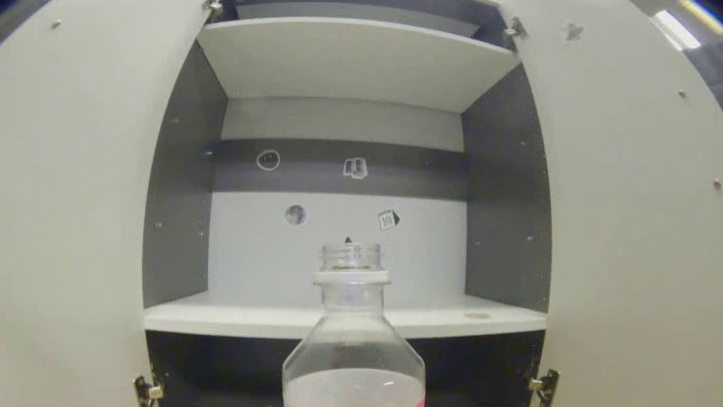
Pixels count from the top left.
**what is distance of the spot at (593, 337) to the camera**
About 25 cm from the camera.

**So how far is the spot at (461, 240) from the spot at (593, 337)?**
Roughly 39 cm.

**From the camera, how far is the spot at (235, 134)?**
Estimated at 62 cm.

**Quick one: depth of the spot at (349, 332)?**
The camera is 11 cm from the spot at (349, 332).

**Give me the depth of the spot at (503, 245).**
Approximately 49 cm.

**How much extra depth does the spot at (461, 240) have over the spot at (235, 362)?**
That's about 16 cm.

